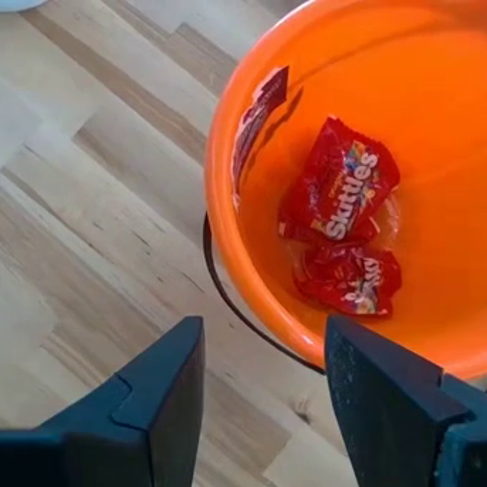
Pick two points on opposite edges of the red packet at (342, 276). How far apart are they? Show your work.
True size: about 6.0 cm
Edge pixels: (301, 267), (396, 289)
Size in pixels = sqrt((396 - 301)^2 + (289 - 267)^2) = 98 px
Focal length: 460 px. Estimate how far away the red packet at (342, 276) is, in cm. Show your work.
Distance from the camera = focal length * true size / size in pixels = 460 * 6.0 / 98 = 28.2 cm
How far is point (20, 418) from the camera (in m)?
0.30
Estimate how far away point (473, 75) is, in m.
0.21
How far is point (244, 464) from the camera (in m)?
0.31
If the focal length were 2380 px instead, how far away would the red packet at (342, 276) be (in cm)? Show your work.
Distance from the camera = focal length * true size / size in pixels = 2380 * 6.0 / 98 = 145.7 cm
